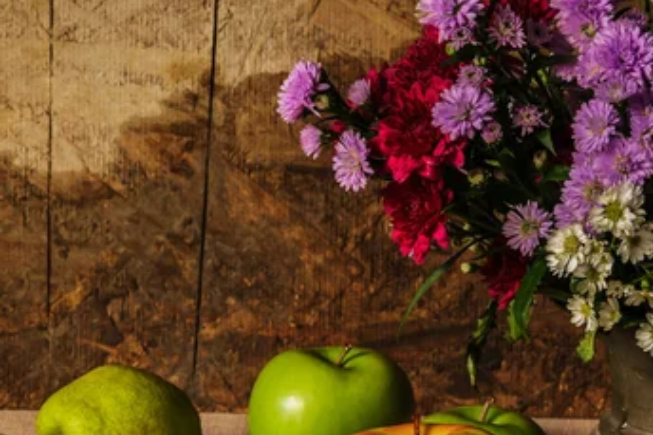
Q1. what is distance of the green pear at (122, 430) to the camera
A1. about 101.1 centimeters

